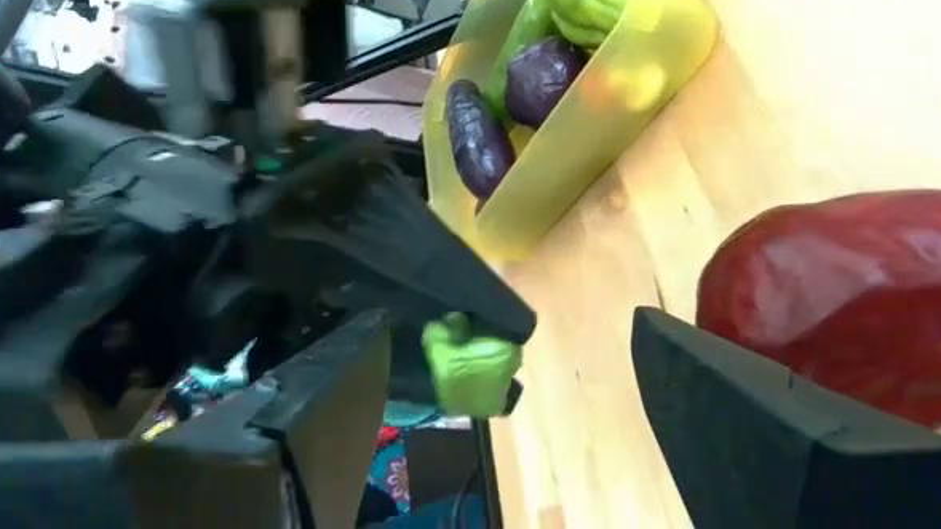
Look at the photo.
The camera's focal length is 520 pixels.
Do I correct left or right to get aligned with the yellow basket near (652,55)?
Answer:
right
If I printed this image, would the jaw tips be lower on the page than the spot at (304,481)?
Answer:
no
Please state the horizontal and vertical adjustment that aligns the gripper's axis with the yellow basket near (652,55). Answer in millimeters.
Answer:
83 to the right and 53 up
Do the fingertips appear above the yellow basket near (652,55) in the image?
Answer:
no
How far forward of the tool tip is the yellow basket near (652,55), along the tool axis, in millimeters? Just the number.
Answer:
186
